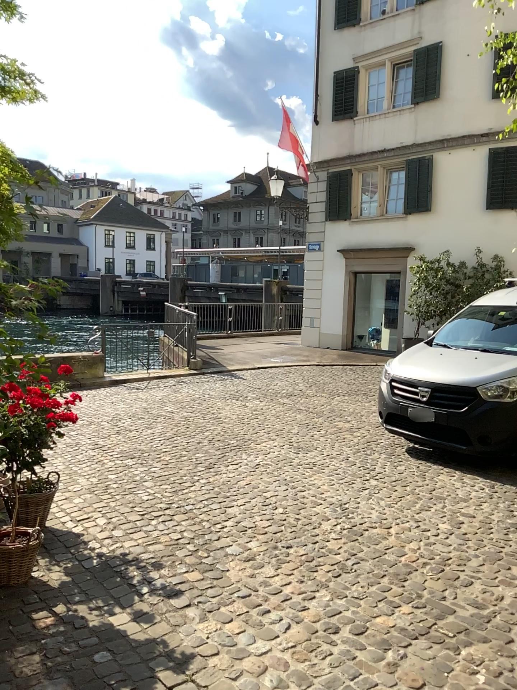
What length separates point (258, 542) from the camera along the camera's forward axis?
360 centimetres

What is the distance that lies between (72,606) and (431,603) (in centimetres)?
180

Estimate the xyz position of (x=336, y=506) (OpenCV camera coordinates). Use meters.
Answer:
(0.57, 1.21, 4.22)

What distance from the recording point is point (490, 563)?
3.36 m

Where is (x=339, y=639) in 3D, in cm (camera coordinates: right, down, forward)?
(36, 132, 257)

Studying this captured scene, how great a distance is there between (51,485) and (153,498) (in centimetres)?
113

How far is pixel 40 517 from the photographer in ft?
10.8

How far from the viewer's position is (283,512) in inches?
162

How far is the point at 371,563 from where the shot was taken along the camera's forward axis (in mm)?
3328

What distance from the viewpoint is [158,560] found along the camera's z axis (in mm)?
3348

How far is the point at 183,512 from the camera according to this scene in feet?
13.4

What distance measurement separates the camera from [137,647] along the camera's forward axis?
2.54 metres

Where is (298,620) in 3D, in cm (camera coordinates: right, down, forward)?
(19, 131, 271)

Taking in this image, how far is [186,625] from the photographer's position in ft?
8.85

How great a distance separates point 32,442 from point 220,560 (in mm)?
1271
